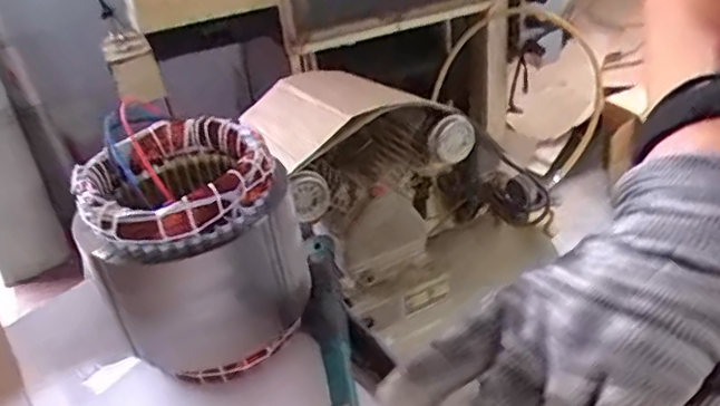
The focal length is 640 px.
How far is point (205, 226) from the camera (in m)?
0.431
